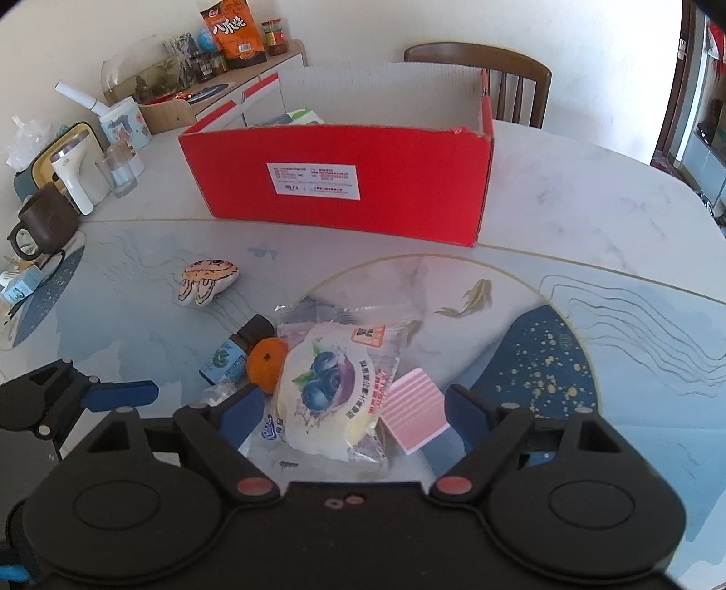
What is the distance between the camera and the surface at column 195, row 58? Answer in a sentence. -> Its depth is about 74.2 cm.
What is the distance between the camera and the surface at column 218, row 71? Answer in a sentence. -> Its depth is about 83.2 cm.
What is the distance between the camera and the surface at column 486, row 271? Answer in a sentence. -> Its depth is about 26.3 cm.
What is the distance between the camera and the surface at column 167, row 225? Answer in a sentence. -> Its depth is about 36.7 cm.
